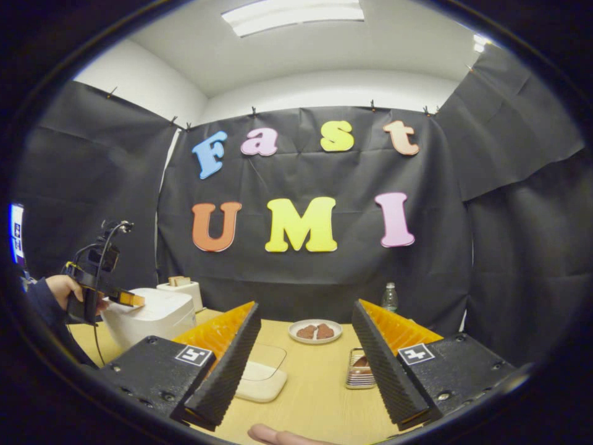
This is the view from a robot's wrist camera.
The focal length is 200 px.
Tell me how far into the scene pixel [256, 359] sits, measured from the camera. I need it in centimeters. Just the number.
44.1

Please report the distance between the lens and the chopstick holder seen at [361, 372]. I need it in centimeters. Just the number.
27.2

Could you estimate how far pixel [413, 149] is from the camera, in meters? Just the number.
0.969

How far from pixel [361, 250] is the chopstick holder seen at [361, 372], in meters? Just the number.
0.668

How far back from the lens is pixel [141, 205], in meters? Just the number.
0.915

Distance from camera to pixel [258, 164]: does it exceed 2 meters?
nope

